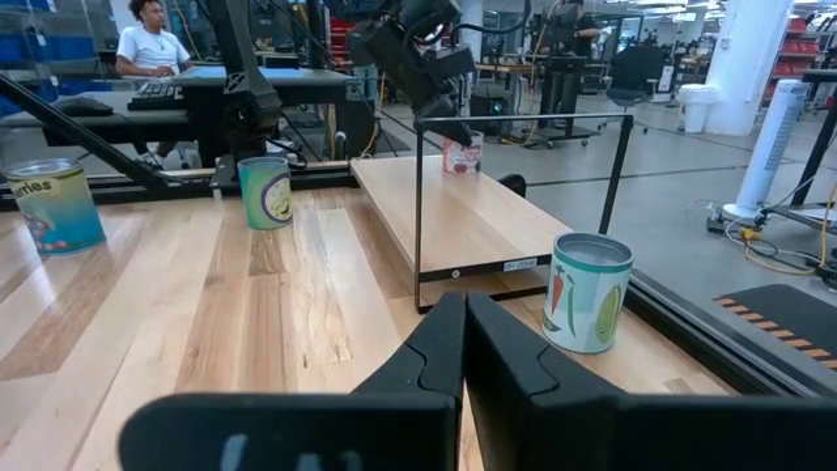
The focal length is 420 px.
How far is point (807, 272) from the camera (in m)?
2.292
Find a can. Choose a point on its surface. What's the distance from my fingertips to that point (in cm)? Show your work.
Where the fingertips would meet: pixel (467, 309), depth ~ 10.9 cm
Can: pixel (591, 257), depth ~ 35.6 cm
Forward = object depth - fingertip depth = 35.6 - 10.9 = 24.7 cm
Right of the fingertips ~ 13.0 cm
Down from the fingertips ~ -0.2 cm
Total distance = sqrt(forward**2 + right**2 + down**2) = sqrt(24.7**2 + 13.0**2 + (-0.2)**2) = 27.9 cm
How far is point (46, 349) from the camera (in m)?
0.346
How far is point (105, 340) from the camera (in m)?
0.357
